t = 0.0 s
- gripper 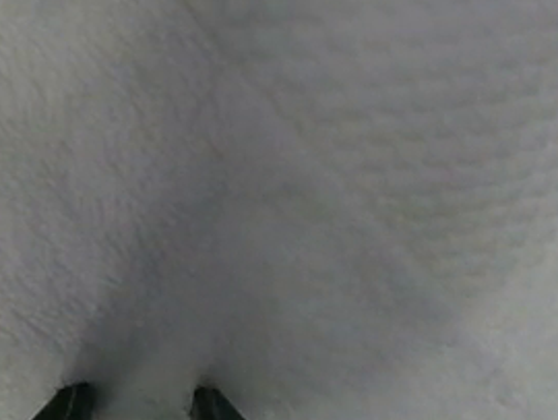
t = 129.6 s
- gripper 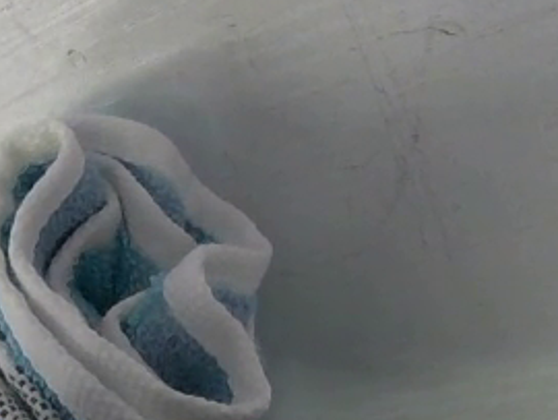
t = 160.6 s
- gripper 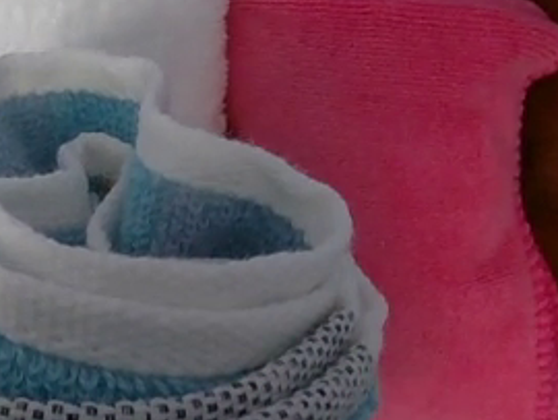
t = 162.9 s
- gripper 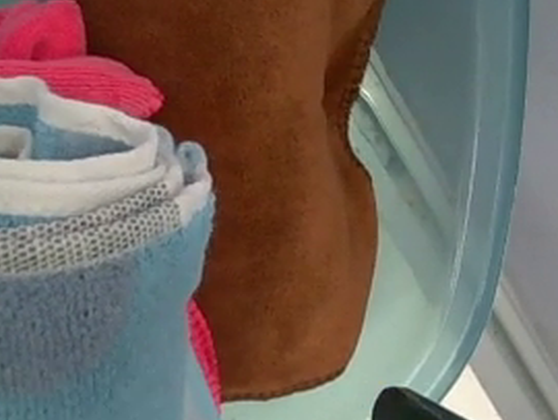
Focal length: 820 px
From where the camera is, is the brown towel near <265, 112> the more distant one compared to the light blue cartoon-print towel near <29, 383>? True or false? True.
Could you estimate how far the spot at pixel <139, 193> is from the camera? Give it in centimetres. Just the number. 14.3
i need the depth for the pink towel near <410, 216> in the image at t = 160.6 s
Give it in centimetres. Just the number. 20.9
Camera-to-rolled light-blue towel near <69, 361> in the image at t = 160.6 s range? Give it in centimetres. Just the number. 7.2
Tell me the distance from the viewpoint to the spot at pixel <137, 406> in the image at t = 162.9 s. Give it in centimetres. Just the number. 15.8
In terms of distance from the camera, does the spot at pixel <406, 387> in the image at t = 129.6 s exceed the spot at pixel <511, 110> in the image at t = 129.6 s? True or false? True.
